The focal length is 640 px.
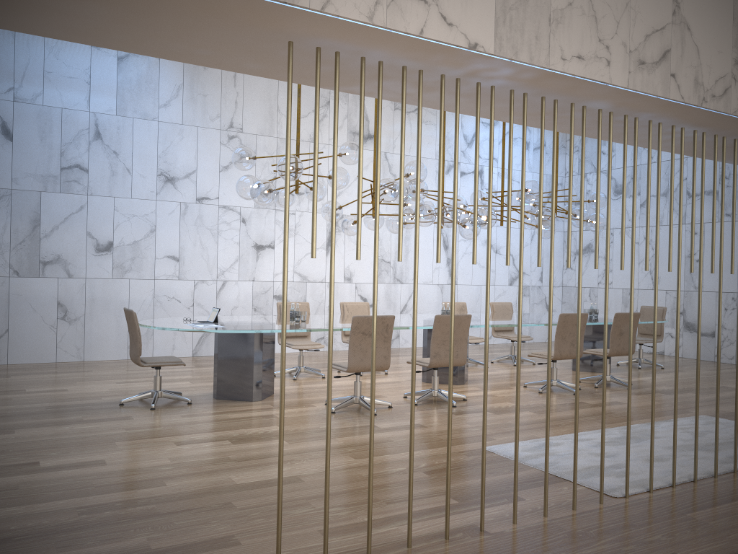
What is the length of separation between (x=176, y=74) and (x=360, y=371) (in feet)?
21.0

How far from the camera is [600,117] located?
3937 millimetres

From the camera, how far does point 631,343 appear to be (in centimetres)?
411

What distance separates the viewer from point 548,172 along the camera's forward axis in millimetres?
14311

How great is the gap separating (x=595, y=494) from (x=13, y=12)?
13.8 feet

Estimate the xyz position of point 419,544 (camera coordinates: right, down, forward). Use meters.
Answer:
(0.26, 1.39, 3.32)

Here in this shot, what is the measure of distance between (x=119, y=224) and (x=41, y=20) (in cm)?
736

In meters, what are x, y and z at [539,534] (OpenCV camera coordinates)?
(0.93, 1.41, 3.49)

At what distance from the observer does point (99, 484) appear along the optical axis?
4138 mm

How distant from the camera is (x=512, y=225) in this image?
1380cm

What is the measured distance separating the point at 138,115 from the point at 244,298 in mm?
3358

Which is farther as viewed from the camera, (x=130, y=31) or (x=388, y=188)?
(x=388, y=188)

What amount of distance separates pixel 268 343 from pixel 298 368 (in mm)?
1571

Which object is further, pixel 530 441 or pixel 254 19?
pixel 530 441

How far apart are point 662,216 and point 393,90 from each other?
10218mm

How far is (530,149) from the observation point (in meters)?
14.0

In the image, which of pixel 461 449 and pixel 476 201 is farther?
pixel 461 449

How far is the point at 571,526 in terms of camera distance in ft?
11.9

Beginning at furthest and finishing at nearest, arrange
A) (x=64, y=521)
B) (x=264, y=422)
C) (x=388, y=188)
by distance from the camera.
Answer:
(x=388, y=188) > (x=264, y=422) > (x=64, y=521)

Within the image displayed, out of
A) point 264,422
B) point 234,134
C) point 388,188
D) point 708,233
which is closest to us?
point 264,422

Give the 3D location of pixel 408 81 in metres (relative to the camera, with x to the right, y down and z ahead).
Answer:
(0.22, -1.11, 3.64)

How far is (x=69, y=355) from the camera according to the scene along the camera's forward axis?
9.51 m

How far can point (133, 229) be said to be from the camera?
994cm
